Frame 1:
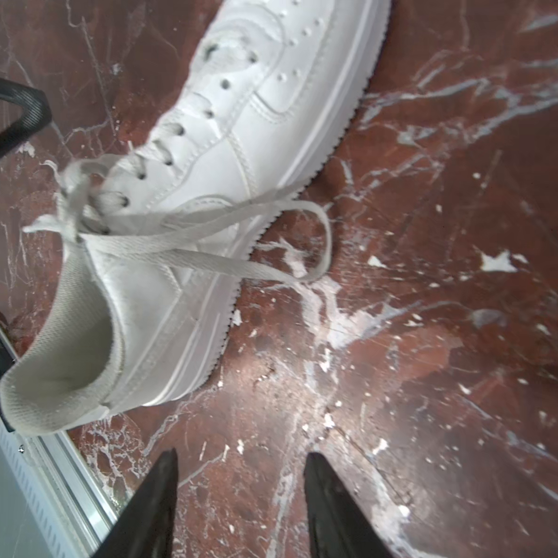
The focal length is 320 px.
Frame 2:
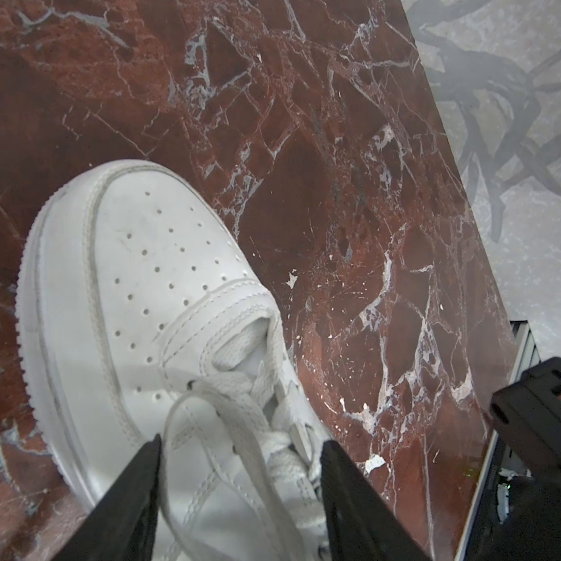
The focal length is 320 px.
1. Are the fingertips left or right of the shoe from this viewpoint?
Right.
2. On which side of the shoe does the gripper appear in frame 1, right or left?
Right.
